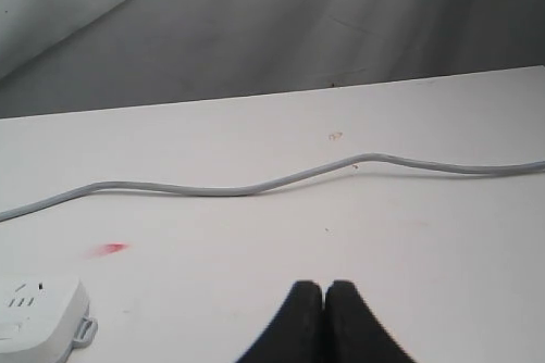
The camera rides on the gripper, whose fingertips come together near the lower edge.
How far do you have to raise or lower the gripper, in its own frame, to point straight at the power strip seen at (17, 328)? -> 0.117 meters down
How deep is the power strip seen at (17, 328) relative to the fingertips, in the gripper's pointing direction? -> 0.181 meters
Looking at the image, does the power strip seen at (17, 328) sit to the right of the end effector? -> Nope
